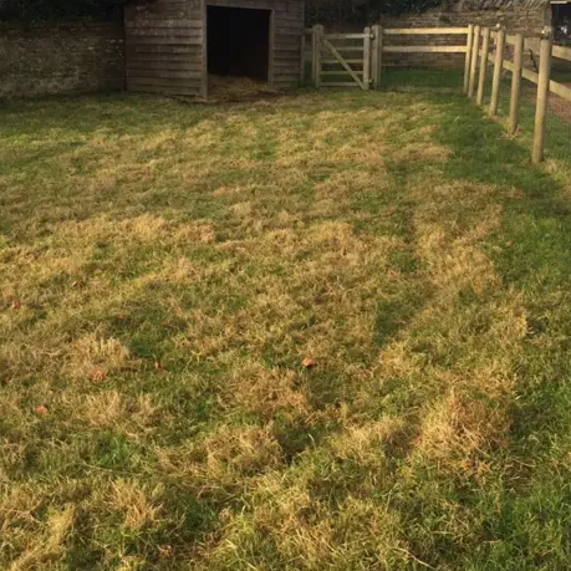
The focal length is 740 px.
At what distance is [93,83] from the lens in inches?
643

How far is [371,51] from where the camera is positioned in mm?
17217

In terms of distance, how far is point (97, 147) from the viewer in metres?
9.82

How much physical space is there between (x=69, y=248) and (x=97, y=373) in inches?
88.1

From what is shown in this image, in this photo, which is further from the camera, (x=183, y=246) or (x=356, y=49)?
(x=356, y=49)

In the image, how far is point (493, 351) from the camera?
143 inches

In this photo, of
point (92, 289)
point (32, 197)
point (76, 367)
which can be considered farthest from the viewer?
point (32, 197)

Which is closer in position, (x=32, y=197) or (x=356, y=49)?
(x=32, y=197)

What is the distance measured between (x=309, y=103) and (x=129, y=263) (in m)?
9.88

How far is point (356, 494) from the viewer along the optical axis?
8.64ft

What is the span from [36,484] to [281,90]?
49.1 ft

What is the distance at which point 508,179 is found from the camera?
731 centimetres

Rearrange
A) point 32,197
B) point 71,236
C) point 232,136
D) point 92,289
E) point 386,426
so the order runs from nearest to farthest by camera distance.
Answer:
point 386,426 < point 92,289 < point 71,236 < point 32,197 < point 232,136

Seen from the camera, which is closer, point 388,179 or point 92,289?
point 92,289

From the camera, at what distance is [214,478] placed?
9.05 ft

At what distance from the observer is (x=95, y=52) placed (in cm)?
1622

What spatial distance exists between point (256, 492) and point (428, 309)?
6.23 feet

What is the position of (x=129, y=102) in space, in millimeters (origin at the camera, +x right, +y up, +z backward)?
(-3096, 3642, -14619)

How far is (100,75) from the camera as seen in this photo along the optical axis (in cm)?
1640

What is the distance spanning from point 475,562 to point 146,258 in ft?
11.7

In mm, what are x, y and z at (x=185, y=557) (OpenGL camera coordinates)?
(-312, -855, -2385)

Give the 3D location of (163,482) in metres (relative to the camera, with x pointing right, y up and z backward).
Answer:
(-0.44, -0.71, -2.73)

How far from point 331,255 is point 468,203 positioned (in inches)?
74.3
